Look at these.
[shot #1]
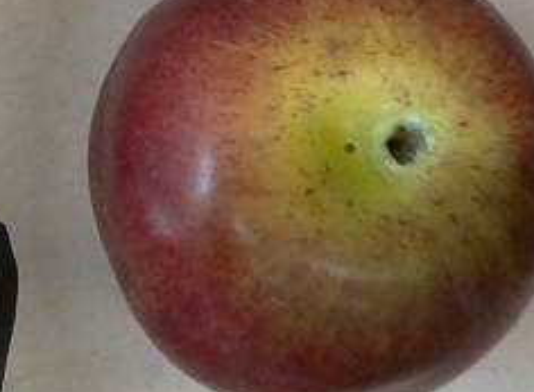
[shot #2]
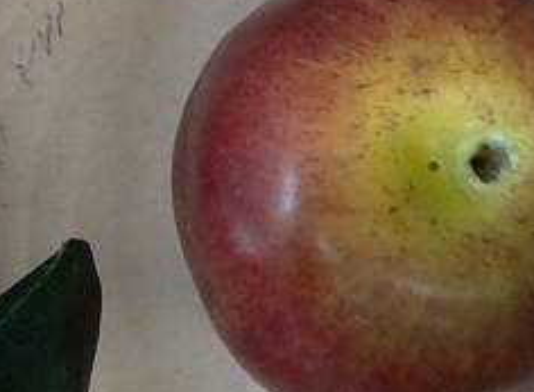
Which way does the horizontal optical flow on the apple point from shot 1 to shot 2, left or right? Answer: right
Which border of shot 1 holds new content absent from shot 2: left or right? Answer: right
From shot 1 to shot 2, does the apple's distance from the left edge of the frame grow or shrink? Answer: grow
